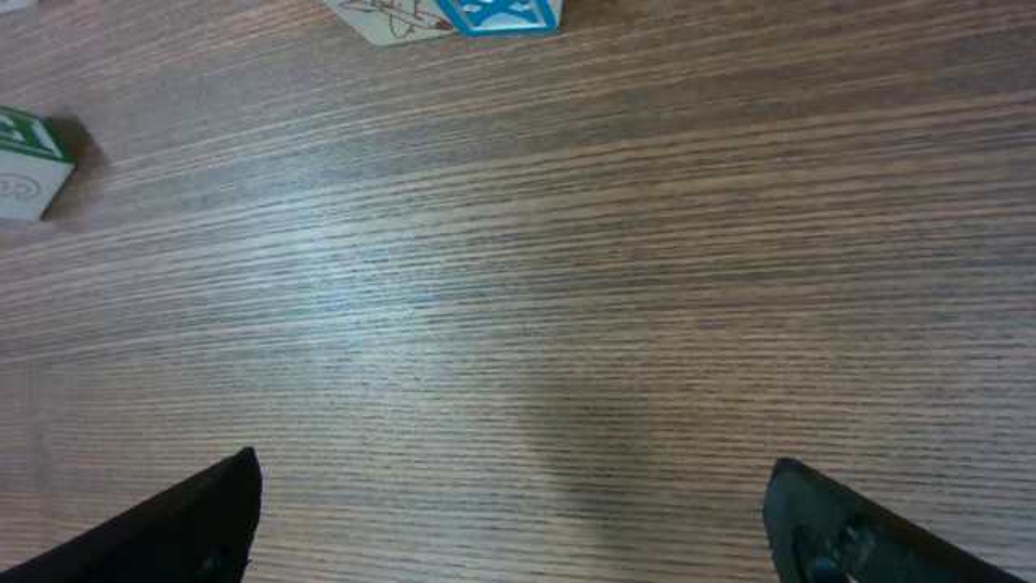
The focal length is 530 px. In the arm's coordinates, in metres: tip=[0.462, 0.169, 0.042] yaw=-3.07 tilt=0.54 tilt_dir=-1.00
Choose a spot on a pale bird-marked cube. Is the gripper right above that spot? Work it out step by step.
Pale bird-marked cube: at (38, 164)
Going straight down, the gripper lands at: (563, 424)
Offset right in the image ≈ -0.192 m
Offset up in the image ≈ 0.084 m
Image right, in the arm's axes = (cos(yaw), sin(yaw)) = (cos(-3.07), sin(-3.07)) = (-0.997, -0.072)
Image up, in the arm's axes = (-sin(yaw), cos(yaw)) = (0.072, -0.997)
Move = offset right · image right + offset up · image up = -0.192 · (-0.997, -0.072) + 0.084 · (0.072, -0.997) = (0.197, -0.070) m
Target = tip + move = (0.462, 0.169) + (0.197, -0.070) = (0.659, 0.099) m
Distance to move = √(0.197² + (-0.070)²) = 0.209 m
Lined up (within 0.02 m)? 0.209 ≥ 0.02, so no
